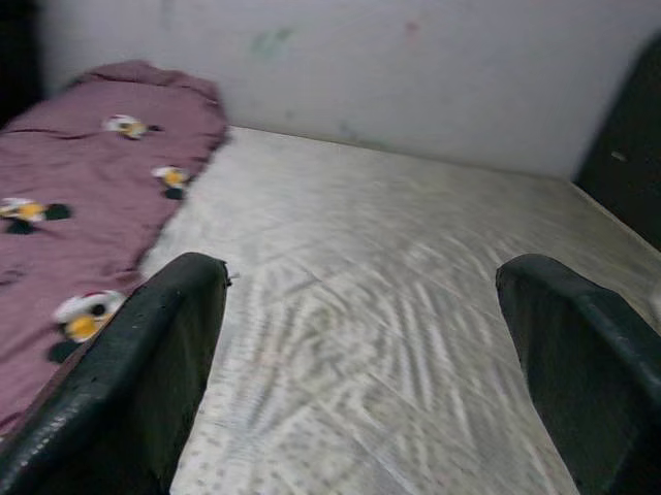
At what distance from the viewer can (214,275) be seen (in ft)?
0.297

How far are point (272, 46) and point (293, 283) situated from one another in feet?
2.813

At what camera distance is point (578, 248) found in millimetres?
1043

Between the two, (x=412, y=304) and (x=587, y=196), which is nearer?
(x=412, y=304)

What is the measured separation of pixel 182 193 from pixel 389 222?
466mm

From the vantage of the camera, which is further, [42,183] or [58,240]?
[42,183]

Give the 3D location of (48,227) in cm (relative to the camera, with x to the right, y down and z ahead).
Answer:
(-47.9, -3.0, 71.7)

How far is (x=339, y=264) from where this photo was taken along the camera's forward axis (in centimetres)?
79.8

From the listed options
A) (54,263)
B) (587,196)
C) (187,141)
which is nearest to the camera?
(54,263)

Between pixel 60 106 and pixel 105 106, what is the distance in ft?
0.338

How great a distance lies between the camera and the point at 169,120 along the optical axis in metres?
1.144

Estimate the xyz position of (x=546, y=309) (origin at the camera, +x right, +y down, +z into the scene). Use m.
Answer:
(0.043, 0.013, 0.083)

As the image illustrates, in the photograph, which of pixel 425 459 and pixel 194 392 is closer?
pixel 194 392

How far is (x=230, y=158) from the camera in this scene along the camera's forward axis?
1.129 meters

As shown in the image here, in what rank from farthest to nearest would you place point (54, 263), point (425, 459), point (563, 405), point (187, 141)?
point (187, 141) → point (54, 263) → point (425, 459) → point (563, 405)

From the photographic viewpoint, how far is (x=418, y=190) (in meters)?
1.171

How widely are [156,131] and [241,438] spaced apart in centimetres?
89.5

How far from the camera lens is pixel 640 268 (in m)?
1.008

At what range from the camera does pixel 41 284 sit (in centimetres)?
59.6

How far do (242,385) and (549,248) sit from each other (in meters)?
0.819

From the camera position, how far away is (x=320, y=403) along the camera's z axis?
532mm

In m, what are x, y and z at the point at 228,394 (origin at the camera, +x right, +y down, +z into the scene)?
(-0.124, 0.184, 0.519)

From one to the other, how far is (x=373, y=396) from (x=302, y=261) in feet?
1.004
